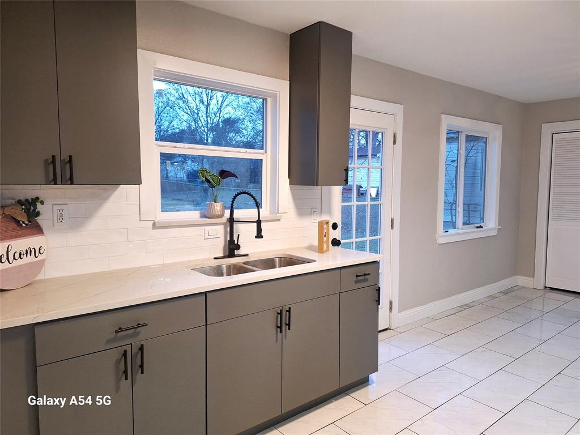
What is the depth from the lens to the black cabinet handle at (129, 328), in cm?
164.1
